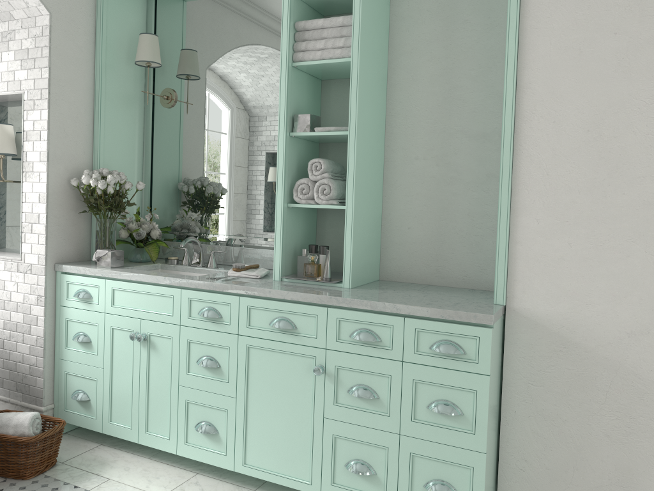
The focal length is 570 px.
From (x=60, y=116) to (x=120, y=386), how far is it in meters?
1.78

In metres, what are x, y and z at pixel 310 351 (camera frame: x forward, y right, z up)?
(2.90, -0.08, -0.67)

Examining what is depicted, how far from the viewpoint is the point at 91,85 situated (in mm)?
3915

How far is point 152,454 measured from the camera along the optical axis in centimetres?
352

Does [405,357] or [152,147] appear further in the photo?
[152,147]

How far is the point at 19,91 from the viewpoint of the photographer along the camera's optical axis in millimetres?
3737

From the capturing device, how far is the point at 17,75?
3740 mm

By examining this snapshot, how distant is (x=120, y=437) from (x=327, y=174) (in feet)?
6.78

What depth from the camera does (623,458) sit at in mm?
2554

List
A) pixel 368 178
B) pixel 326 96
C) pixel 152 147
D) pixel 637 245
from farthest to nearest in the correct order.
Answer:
pixel 152 147 > pixel 326 96 > pixel 368 178 > pixel 637 245

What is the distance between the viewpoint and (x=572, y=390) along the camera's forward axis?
264 cm

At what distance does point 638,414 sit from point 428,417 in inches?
36.3

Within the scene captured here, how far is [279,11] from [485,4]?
1.36 m

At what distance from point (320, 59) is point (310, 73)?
26 cm

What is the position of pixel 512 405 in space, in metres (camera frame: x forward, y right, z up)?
(2.76, 0.91, -0.90)

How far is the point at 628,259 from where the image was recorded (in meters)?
2.53

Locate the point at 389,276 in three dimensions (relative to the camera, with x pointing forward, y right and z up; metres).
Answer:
(3.47, 0.38, -0.34)

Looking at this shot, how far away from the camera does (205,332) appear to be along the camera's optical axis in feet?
10.5

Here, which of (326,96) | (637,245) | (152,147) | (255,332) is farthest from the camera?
(152,147)

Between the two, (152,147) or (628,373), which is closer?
(628,373)

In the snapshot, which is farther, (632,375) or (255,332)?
(255,332)

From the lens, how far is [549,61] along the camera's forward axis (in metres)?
2.66

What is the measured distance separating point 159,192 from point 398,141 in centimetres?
190
